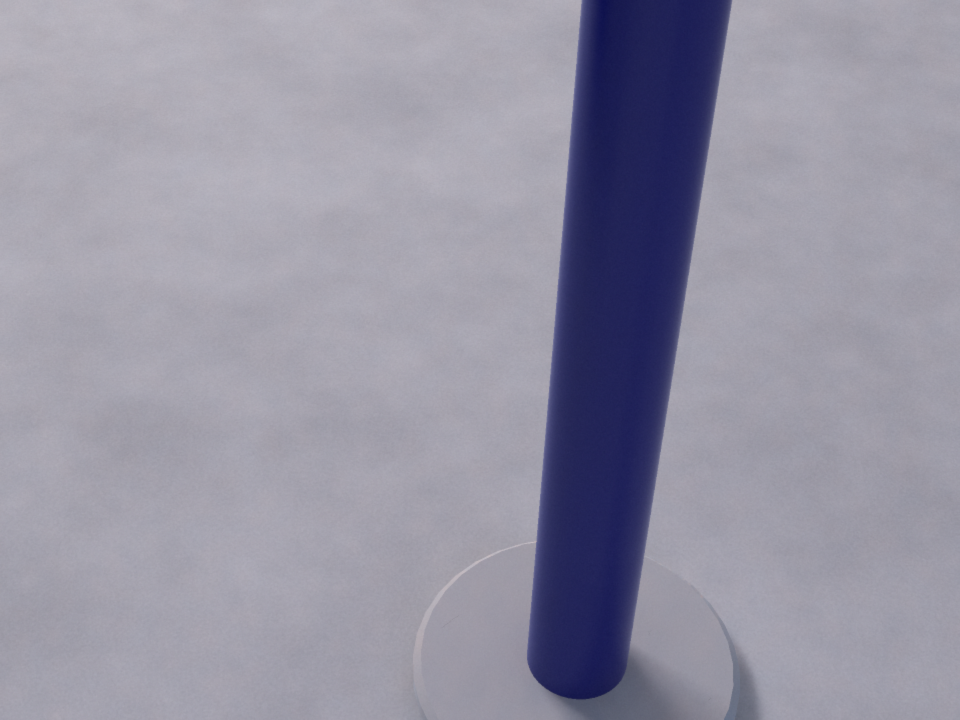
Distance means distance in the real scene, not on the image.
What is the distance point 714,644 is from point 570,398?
109 mm

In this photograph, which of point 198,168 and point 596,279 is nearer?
point 596,279

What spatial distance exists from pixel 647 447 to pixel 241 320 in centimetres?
20.7

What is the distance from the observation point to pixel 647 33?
24.1cm

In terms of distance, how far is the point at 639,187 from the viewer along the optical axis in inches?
10.28

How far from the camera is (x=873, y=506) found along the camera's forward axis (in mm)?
426

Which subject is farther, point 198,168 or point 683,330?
point 198,168

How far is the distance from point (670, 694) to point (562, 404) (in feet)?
0.330

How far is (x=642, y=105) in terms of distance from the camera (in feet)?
0.821

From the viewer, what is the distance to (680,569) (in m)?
0.406

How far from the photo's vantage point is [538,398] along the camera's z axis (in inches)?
17.95

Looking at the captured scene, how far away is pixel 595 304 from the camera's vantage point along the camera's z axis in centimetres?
28.1

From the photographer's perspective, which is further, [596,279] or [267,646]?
[267,646]

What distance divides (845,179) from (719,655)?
240 mm

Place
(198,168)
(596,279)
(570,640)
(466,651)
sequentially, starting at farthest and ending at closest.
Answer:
(198,168)
(466,651)
(570,640)
(596,279)

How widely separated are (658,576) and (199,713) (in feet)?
0.409

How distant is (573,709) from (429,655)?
3.9 centimetres

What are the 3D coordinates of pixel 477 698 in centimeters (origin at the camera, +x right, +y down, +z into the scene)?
(-0.1, 8.4, 36.2)

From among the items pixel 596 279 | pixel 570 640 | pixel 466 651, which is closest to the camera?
pixel 596 279

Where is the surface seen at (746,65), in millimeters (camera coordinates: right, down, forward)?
(111, -123, 612)

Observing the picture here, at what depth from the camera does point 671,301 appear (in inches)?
11.14

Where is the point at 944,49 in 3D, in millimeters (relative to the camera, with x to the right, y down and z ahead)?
(198, -133, 627)

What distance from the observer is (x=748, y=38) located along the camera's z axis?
629 mm
